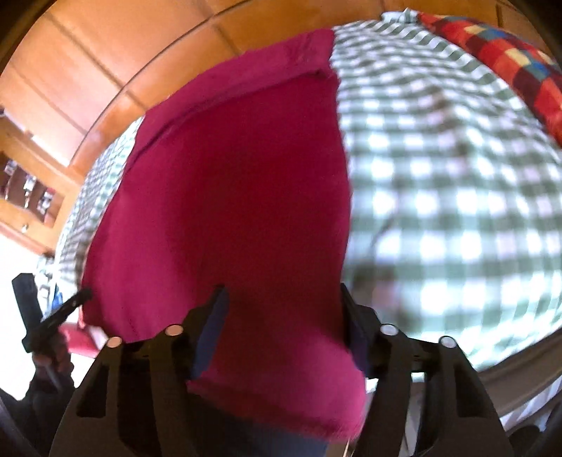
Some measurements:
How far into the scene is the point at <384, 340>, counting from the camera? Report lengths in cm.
Roughly 6.9 cm from the viewpoint.

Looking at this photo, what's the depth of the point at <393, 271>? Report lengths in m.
0.119 m, roughly.

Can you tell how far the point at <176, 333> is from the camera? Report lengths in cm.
I'd say 7.2 cm.

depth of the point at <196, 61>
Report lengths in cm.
Maybe 42.6 cm.

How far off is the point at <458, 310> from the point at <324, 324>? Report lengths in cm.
Estimated: 8.4 cm.

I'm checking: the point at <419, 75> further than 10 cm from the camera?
Yes

